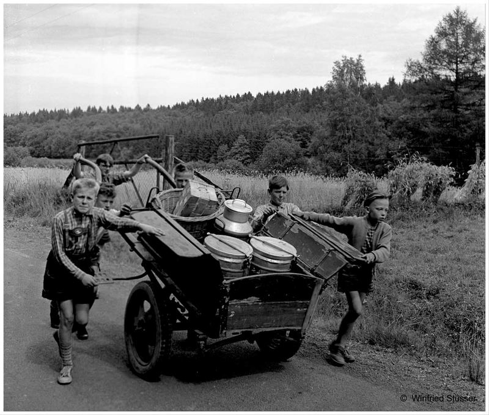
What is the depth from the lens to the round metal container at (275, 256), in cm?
423.0
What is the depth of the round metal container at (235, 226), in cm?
475.8
